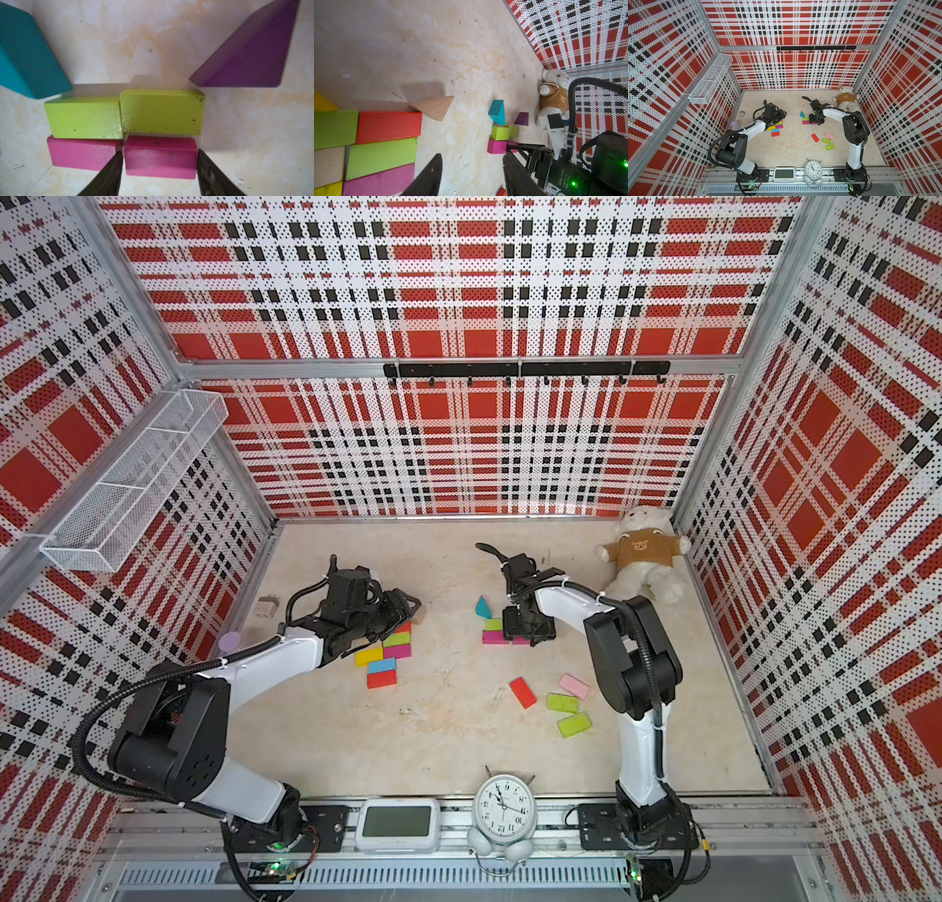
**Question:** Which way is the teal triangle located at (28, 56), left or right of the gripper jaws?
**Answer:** Left

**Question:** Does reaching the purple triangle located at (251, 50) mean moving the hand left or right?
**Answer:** Right

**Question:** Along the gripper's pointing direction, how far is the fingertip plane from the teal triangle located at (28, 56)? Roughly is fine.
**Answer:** 0.01 metres

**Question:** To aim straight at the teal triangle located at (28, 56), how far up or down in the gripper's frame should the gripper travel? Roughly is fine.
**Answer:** 0.08 metres up

